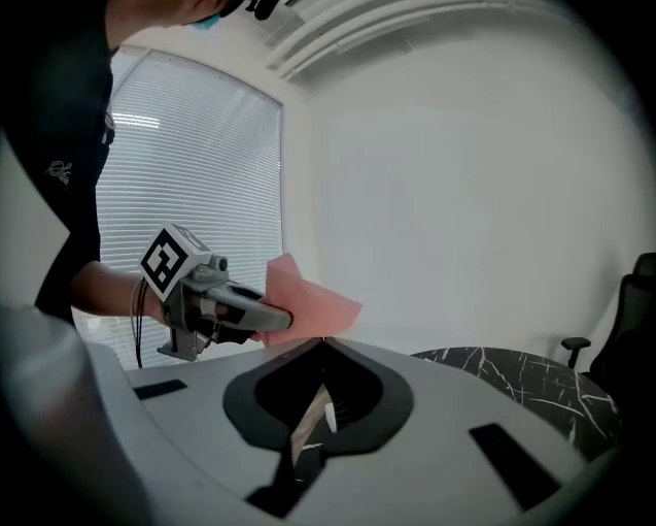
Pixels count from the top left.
**Question:** Tell me the distance from the viewpoint to the cloth near (313, 305). Use inches.
**Answer:** Roughly 7.6 inches.

**Question:** How far apart, point to point, are the surface at (363, 159) and the surface at (218, 212)? Use inches.
**Answer:** 36.6 inches

**Question:** Let me know the depth of the surface at (188, 281). Use inches.
**Answer:** Around 5.1 inches.

**Question:** Guess how far the surface at (193, 272) is from the lens. Use inches.
**Answer:** 5.4 inches or so.

**Question:** Which one is deeper in the image, the surface at (218, 212) or the surface at (363, 159)?
**Answer:** Looks like the surface at (363, 159).

**Question:** Give me the depth of the surface at (356, 334). Use inches.
**Answer:** The depth is 40.5 inches.

**Question:** depth of the surface at (463, 189) relative to the surface at (204, 343), how much more
Use inches.
**Answer:** Depth difference is 17.7 inches.

